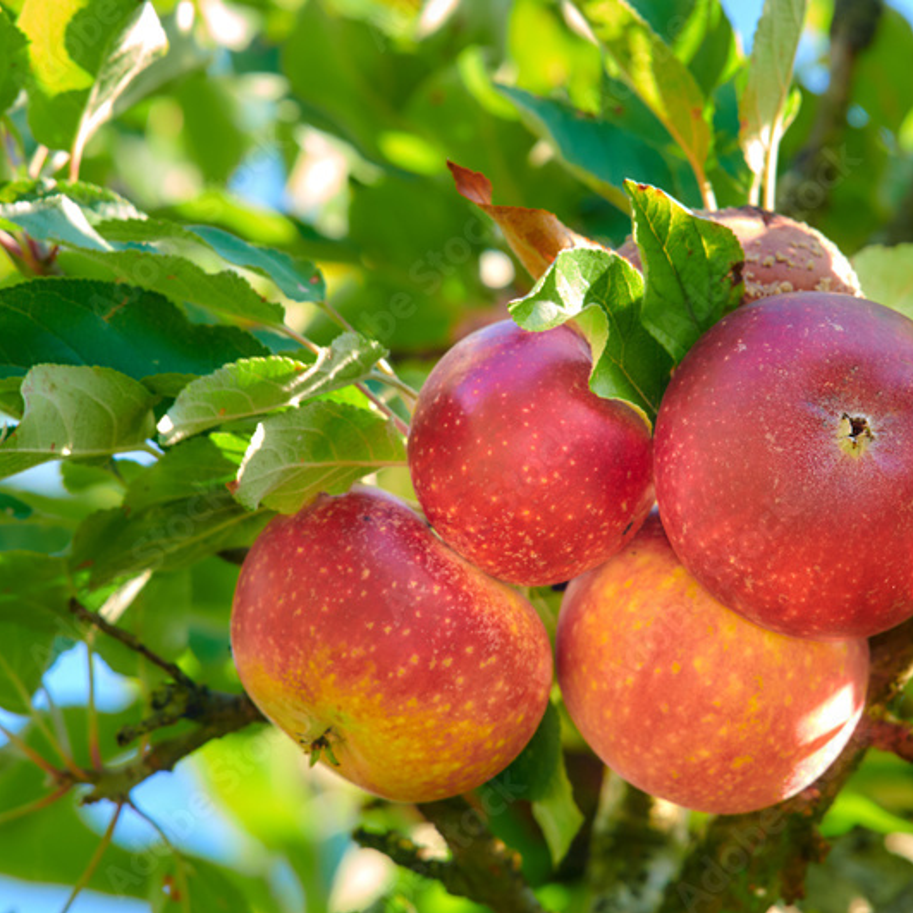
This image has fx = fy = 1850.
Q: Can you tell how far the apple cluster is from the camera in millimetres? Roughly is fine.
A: 385 mm.
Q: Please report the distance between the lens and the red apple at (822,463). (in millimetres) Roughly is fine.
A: 338 mm.
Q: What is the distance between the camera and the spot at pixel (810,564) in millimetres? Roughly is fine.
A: 341 mm.
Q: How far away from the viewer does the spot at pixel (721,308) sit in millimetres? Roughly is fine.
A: 363 mm.
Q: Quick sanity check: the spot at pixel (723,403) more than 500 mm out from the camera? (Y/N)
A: N.
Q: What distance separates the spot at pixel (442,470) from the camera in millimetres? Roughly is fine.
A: 367 mm.
